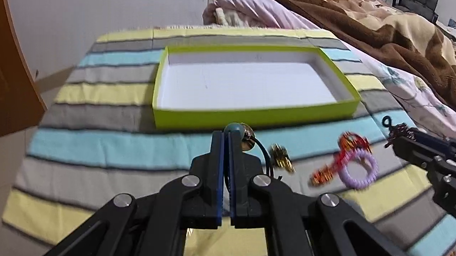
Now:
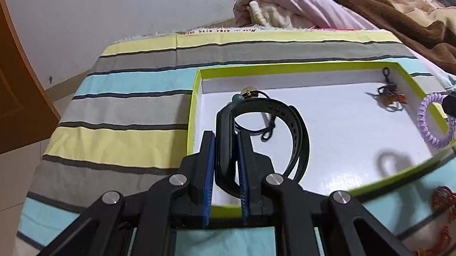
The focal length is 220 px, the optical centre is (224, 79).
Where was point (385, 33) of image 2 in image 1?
[323, 32]
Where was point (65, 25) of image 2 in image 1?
[54, 22]
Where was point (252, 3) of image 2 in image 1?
[218, 10]
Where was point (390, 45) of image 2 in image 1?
[325, 40]
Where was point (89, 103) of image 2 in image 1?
[89, 71]
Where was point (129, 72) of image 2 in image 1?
[118, 52]
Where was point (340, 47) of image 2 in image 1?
[277, 40]
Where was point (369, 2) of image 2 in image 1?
[320, 9]
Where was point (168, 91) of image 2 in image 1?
[145, 63]
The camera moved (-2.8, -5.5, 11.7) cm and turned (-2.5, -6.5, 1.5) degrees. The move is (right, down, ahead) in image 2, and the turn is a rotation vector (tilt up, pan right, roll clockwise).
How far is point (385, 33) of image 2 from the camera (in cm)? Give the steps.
Match in image 1: (323, 32)
Lens distortion: too large to triangulate
Depth ≈ 36.7 cm
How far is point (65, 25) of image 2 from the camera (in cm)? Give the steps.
Match in image 1: (54, 22)
Lens distortion: too large to triangulate
Depth ≈ 87.5 cm
